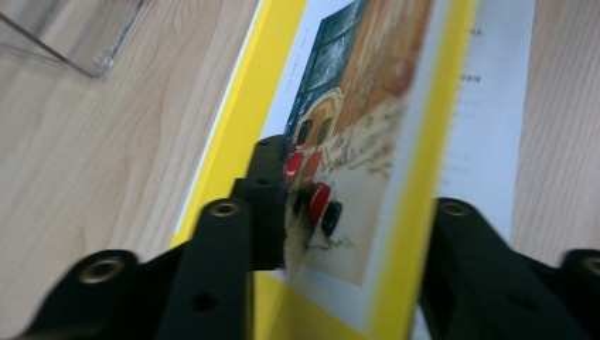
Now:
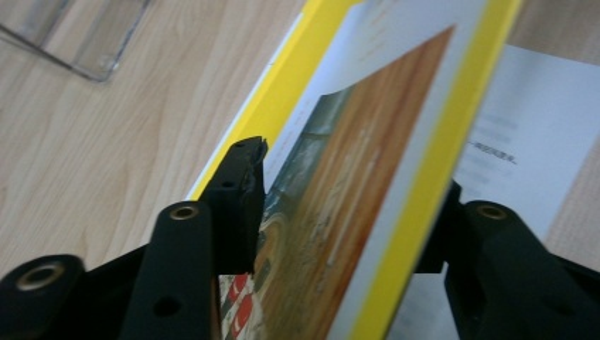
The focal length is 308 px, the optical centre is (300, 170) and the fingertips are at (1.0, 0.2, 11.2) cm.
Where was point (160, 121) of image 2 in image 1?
[161, 110]
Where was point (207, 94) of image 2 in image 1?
[209, 81]
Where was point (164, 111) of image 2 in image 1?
[165, 100]
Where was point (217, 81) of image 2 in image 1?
[218, 68]
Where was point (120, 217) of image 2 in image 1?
[122, 207]
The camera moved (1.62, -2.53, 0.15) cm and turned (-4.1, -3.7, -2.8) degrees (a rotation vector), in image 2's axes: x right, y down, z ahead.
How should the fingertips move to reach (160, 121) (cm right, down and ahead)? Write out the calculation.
In image 1: (161, 110)
Lens distortion: small
Corrected for the turn = (161, 110) rotated by (4.1, 3.7, 2.8) degrees = (186, 82)
Shift in y = 82 - 121 = -39 px
Pixels from centre = 82 - 170 = -88 px
Depth = (focal length * move down - pixels from centre * move ahead) / shift = (308 * (-2.53) - (-88) * 0.15) / (-39) = (-779.24 - (-13.2)) / (-39) = -766.04 / (-39) = 19.6 cm
Right of the camera = (x - centre x) * depth / focal length = (160 - 300) * 19.6 / 308 = -8.9 cm
Down from the camera = (y - centre y) * depth / focal length = (121 - 170) * 19.6 / 308 = -3.1 cm
Offset = (right, down, depth) - fingertips = (-8.9, -3.1, 19.6) - (1.0, 0.2, 11.2) = (-9.9, -3.3, 8.4) cm
Between the fingers? no
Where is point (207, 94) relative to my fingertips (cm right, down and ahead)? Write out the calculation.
In image 1: (209, 81)
Lens distortion: small
Corrected for the turn = (209, 81) rotated by (4.1, 3.7, 2.8) degrees = (233, 54)
Shift in y = 54 - 94 = -40 px
Pixels from centre = 54 - 170 = -116 px
Depth = (focal length * move down - pixels from centre * move ahead) / shift = (308 * (-2.53) - (-116) * 0.15) / (-40) = (-779.24 - (-17.4)) / (-40) = -761.84 / (-40) = 19.0 cm
Right of the camera = (x - centre x) * depth / focal length = (207 - 300) * 19.0 / 308 = -5.7 cm
Down from the camera = (y - centre y) * depth / focal length = (94 - 170) * 19.0 / 308 = -4.7 cm
Offset = (right, down, depth) - fingertips = (-5.7, -4.7, 19.0) - (1.0, 0.2, 11.2) = (-6.7, -4.9, 7.8) cm
Between the fingers? no
